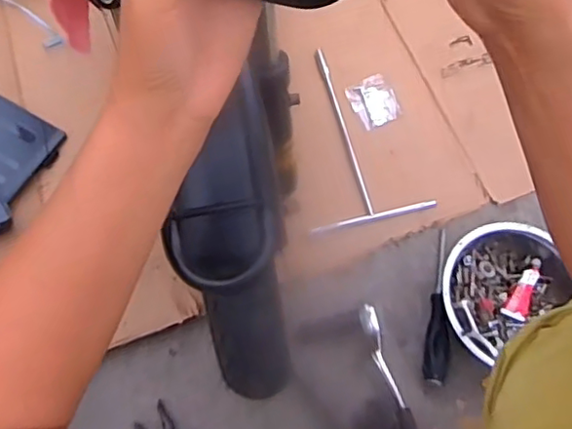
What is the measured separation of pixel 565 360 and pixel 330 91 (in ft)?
1.865

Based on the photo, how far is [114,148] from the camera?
31.3cm

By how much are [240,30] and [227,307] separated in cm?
27.4

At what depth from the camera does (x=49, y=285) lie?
327 millimetres

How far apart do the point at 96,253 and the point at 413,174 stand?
0.633m

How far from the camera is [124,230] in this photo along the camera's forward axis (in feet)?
1.117

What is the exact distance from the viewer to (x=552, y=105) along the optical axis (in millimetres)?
307

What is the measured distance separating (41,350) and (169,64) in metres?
0.165

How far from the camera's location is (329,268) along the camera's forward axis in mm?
840

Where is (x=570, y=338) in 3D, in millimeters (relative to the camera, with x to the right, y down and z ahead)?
(208, 87, 466)

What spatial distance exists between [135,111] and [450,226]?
0.644 meters

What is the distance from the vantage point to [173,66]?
29.6 cm

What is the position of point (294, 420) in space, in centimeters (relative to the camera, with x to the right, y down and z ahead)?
(1.0, 25.3, 81.6)

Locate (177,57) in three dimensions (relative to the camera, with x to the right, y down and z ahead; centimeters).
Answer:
(-5.5, -8.1, 29.4)

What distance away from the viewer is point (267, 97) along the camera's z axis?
54.8 centimetres

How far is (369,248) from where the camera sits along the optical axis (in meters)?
0.855

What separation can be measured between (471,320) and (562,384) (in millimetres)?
319

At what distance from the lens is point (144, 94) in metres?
0.301
